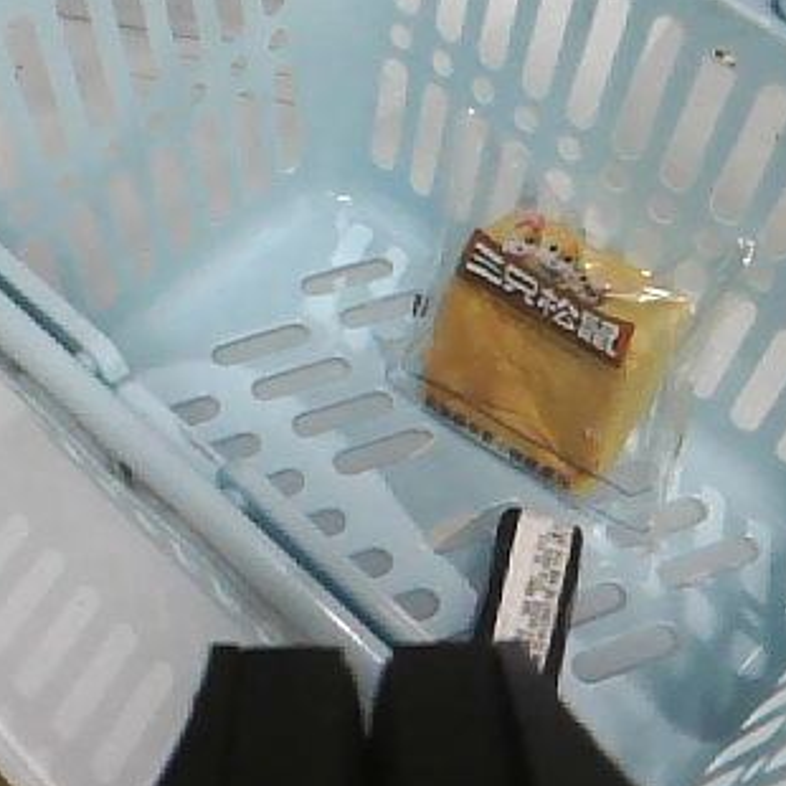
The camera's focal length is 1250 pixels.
Would a small pan to the right move the dark tissue pack closer to the edge of the picture? No
If the image is split into two equal columns numbered 0 and 1 from the left, which holds the dark tissue pack, column 0 or column 1? Column 1
